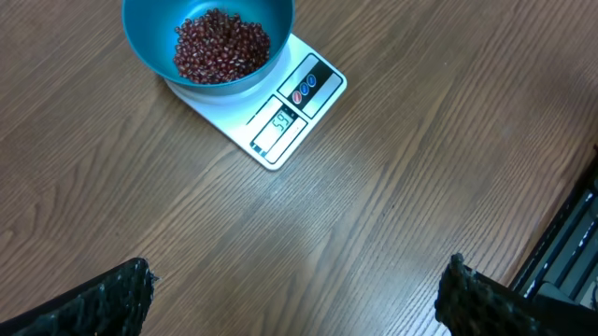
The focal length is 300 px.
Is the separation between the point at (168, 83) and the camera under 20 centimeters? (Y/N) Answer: N.
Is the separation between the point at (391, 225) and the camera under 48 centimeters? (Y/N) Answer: Y.
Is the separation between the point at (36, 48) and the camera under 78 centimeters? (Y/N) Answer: Y.
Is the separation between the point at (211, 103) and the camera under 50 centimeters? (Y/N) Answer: Y.
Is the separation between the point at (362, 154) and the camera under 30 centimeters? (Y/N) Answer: N.
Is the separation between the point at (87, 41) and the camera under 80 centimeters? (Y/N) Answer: Y.
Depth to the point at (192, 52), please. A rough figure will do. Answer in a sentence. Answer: I'd estimate 34 centimeters.
